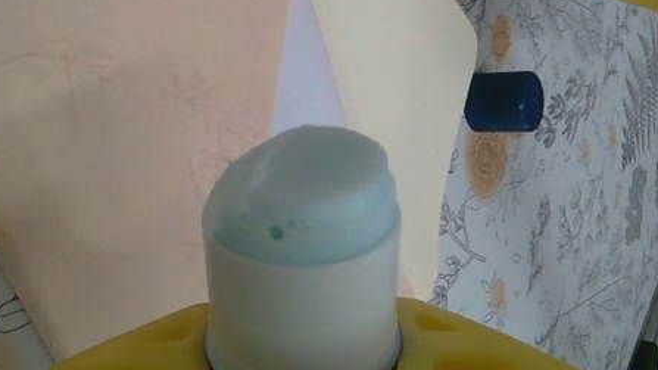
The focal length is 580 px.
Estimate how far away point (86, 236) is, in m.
0.12
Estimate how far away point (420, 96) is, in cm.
21.2
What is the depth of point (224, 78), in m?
0.14
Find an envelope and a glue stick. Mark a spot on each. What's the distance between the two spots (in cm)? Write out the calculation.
Envelope: at (87, 49), depth: about 11.9 cm
Glue stick: at (303, 211), depth: about 5.7 cm
Gap across the image: about 5.0 cm
Depth gap = 11.9 - 5.7 = 6.2 cm
Total distance = sqrt(gap across the image^2 + depth gap^2) = sqrt(5.0^2 + 6.2^2) = 8.0 cm
